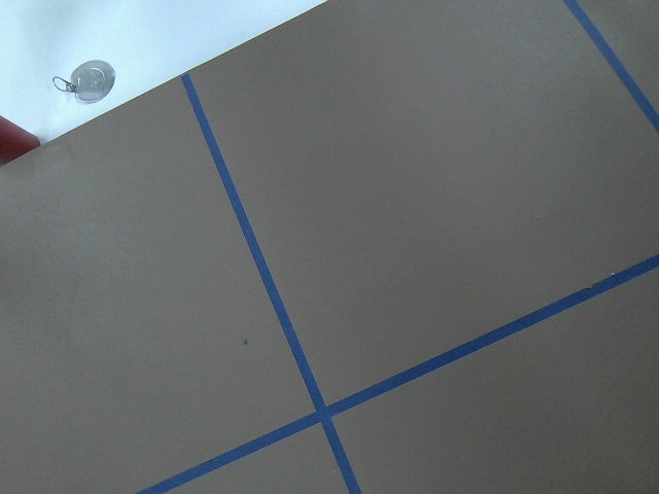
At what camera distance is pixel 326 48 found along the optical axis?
0.53 meters

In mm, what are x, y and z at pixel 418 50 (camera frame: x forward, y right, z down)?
(508, 95, -211)

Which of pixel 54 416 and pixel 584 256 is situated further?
pixel 54 416

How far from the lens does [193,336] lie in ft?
1.58

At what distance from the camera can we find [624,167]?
1.477 feet

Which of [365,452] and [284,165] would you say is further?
[284,165]

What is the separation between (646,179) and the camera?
445 mm

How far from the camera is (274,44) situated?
53.6cm

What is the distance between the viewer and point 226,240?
0.50 metres

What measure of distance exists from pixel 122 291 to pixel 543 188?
43.8cm

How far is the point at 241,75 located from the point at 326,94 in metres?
0.10

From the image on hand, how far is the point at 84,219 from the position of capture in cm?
52.8

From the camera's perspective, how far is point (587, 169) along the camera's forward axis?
45.5cm

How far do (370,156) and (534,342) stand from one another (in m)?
0.24

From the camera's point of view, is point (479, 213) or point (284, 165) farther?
point (284, 165)

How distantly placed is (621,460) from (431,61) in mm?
414

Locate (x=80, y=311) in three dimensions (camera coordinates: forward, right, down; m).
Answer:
(0.506, -0.264, 0.066)

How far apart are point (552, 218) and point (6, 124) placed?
2.126 feet

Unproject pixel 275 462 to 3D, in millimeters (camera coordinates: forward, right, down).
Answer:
(444, -50, 199)

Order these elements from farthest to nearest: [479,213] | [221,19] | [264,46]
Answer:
[221,19], [264,46], [479,213]

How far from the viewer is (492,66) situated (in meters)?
0.49

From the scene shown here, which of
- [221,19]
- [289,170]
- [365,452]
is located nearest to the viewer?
[365,452]

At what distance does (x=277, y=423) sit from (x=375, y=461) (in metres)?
0.10
